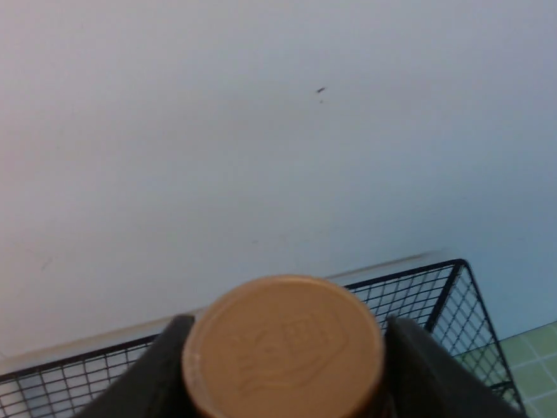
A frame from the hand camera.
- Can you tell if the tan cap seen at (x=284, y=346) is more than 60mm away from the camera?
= Yes.
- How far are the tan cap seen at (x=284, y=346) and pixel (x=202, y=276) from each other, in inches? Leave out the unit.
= 11.5
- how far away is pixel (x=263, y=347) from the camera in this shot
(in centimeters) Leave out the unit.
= 9.3
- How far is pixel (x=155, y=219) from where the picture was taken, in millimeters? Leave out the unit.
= 326
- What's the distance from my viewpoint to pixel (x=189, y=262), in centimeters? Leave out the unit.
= 36.4
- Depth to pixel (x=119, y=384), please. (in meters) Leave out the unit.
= 0.087
